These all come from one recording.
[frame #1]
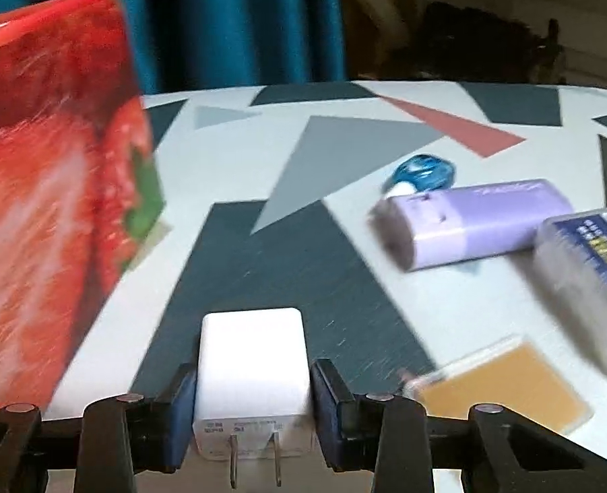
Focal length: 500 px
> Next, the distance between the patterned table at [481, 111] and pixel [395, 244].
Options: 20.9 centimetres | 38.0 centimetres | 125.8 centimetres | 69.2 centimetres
20.9 centimetres
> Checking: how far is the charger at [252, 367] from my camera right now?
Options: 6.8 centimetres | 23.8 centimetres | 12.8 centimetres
12.8 centimetres
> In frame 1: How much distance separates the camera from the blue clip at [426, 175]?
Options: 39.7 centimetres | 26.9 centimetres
26.9 centimetres
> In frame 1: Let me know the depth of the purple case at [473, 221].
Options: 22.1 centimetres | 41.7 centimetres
22.1 centimetres
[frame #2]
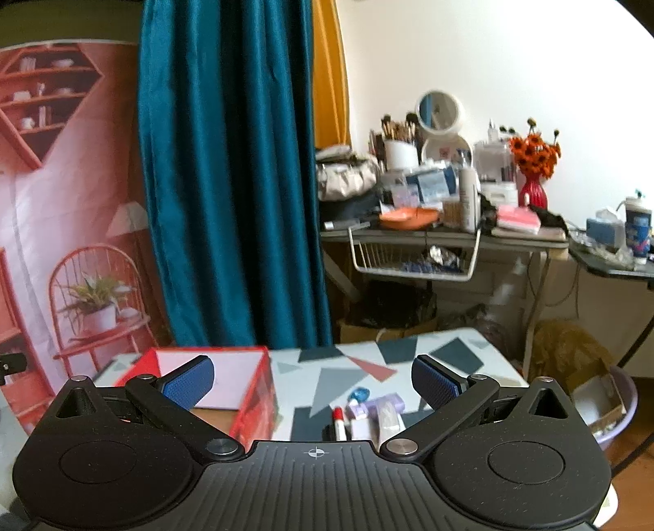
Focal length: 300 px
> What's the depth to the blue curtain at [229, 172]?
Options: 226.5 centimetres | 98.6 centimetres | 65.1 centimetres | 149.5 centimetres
65.1 centimetres
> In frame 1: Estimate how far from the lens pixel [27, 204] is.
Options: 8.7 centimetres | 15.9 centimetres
15.9 centimetres
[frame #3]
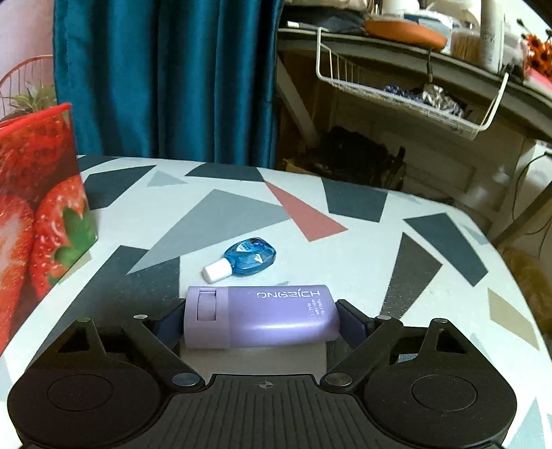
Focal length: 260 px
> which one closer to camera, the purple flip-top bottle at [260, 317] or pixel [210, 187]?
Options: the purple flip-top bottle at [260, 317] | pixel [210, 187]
the purple flip-top bottle at [260, 317]
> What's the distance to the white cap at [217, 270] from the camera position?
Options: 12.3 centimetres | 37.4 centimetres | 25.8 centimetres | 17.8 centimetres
17.8 centimetres
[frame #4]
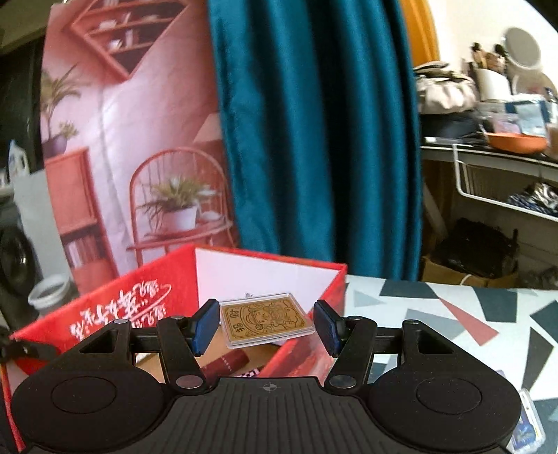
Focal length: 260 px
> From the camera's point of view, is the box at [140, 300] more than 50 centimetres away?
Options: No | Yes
No
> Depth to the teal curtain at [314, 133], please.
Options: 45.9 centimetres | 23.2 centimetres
45.9 centimetres
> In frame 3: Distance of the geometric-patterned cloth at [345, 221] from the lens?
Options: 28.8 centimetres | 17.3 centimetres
28.8 centimetres
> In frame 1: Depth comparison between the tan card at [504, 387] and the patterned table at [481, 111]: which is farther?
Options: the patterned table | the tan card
the patterned table
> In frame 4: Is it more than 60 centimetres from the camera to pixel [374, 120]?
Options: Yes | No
No
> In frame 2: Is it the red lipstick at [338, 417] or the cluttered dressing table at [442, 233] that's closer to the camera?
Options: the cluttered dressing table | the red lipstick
the red lipstick
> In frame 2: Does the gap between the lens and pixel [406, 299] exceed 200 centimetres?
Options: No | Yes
No
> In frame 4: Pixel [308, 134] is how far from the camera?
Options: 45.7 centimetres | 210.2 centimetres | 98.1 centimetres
45.7 centimetres
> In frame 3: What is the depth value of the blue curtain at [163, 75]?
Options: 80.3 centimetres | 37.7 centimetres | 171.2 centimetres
37.7 centimetres
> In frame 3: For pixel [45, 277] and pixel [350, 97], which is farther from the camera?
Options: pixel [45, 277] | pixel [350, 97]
pixel [350, 97]
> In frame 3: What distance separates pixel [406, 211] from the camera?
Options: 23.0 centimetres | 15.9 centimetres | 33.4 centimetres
33.4 centimetres
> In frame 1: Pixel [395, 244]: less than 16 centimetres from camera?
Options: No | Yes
No
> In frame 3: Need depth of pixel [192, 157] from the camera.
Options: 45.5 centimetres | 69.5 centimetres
45.5 centimetres
